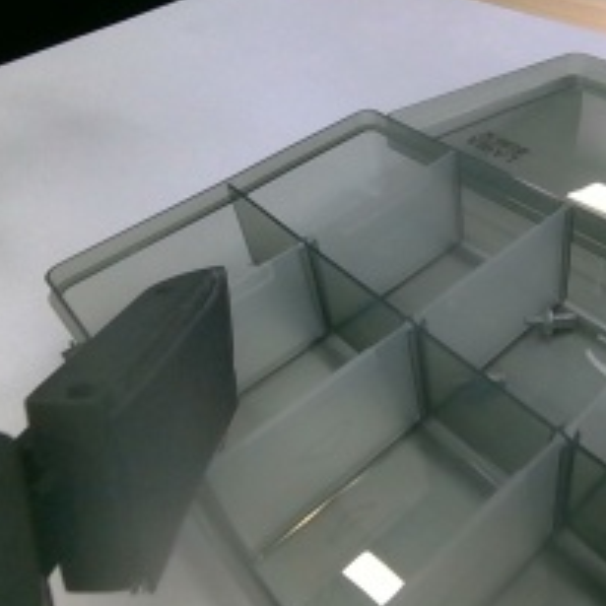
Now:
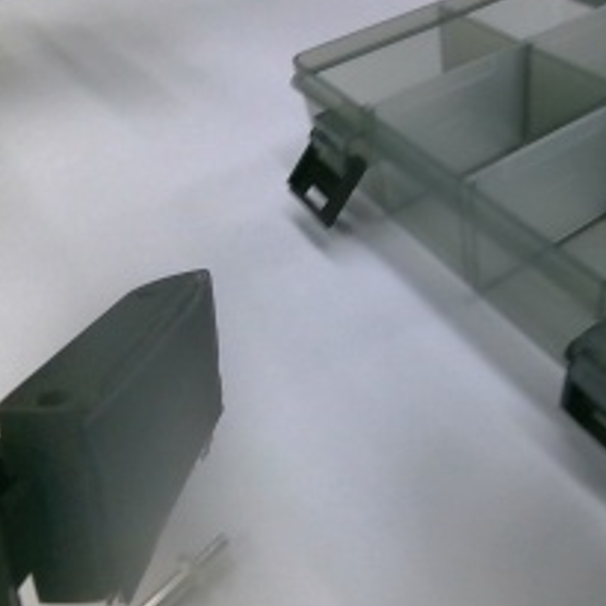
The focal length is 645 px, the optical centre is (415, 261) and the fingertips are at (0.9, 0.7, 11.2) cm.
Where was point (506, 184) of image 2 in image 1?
[274, 443]
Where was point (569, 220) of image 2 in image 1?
[360, 454]
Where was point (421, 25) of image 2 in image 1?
[209, 206]
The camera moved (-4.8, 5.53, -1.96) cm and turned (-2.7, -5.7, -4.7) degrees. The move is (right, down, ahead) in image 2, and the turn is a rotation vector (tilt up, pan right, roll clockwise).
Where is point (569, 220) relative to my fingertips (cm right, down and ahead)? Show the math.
Same point in image 1: (360, 454)
Lens distortion: small
Corrected for the turn = (360, 454) rotated by (2.7, 5.7, 4.7) degrees = (410, 418)
Disparity in y = 418 - 220 = 198 px
Pixels from centre = 418 - 261 = 157 px
Depth = (focal length * move down - pixels from centre * move ahead) / disparity = (645 * 5.53 - 157 * (-1.96)) / 198 = (3566.85 - (-307.72)) / 198 = 3874.57 / 198 = 19.6 cm
Right of the camera = (x - centre x) * depth / focal length = (569 - 415) * 19.6 / 645 = 4.7 cm
Down from the camera = (y - centre y) * depth / focal length = (220 - 261) * 19.6 / 645 = -1.2 cm
Offset = (right, down, depth) - fingertips = (4.7, -1.2, 19.6) - (0.9, 0.7, 11.2) = (3.8, -1.9, 8.4) cm
Would the fingertips close on that exact spot? no
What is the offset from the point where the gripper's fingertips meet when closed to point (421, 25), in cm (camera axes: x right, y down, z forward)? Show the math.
Same point in image 1: (209, 206)
Lens distortion: small
Corrected for the turn = (209, 206) rotated by (2.7, 5.7, 4.7) degrees = (283, 163)
Disparity in x = 283 - 421 = -138 px
Pixels from centre = 283 - 415 = -132 px
Depth = (focal length * move right - pixels from centre * move ahead) / disparity = (645 * (-4.8) - (-132) * (-1.96)) / (-138) = (-3096 - 258.72) / (-138) = -3354.72 / (-138) = 24.3 cm
Right of the camera = (x - centre x) * depth / focal length = (421 - 415) * 24.3 / 645 = 0.2 cm
Down from the camera = (y - centre y) * depth / focal length = (25 - 261) * 24.3 / 645 = -8.9 cm
Offset = (right, down, depth) - fingertips = (0.2, -8.9, 24.3) - (0.9, 0.7, 11.2) = (-0.7, -9.6, 13.1) cm
Would the fingertips close on that exact spot? no
